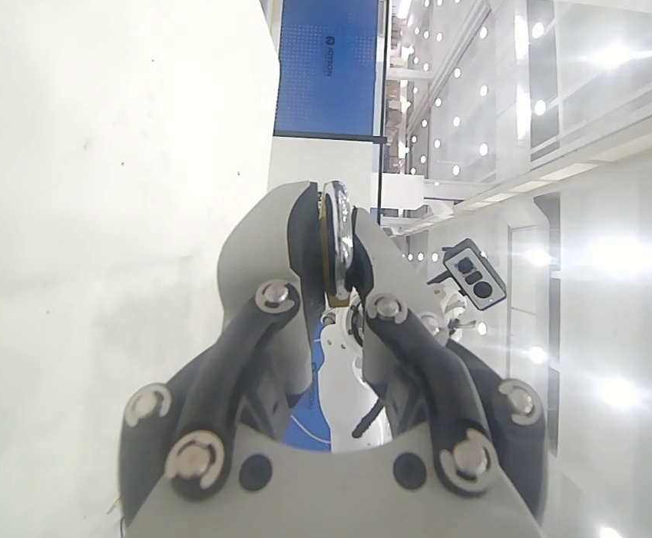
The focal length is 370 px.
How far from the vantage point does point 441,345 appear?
0.085 metres

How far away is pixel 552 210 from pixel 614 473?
3321 millimetres

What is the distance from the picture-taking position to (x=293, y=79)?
3249 millimetres

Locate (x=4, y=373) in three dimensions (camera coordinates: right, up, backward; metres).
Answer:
(-0.158, -0.052, -0.186)

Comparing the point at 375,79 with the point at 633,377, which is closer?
the point at 375,79

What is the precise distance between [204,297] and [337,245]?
40.6 cm

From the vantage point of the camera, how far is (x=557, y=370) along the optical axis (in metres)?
4.953

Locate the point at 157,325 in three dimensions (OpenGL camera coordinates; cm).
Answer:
(-15.7, -5.2, -35.7)

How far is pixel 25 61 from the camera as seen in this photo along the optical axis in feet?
0.525

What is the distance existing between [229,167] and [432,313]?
0.465m

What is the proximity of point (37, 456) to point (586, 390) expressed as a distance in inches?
223.03

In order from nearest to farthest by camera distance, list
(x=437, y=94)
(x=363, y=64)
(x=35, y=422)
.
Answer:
(x=35, y=422)
(x=363, y=64)
(x=437, y=94)

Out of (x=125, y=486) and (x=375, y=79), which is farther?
(x=375, y=79)

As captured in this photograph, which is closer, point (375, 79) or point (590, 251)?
point (375, 79)

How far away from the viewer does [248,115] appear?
562 mm

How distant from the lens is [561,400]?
4836 millimetres

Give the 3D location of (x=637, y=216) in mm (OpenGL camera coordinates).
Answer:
(3610, 579, -3936)

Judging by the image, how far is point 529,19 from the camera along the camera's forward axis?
4.212m

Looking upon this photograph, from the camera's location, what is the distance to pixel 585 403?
4.522m

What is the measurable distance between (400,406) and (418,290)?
2.9 cm

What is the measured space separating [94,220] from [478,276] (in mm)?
324

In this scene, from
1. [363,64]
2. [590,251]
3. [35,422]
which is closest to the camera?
[35,422]

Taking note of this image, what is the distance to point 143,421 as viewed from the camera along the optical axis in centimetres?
7.5
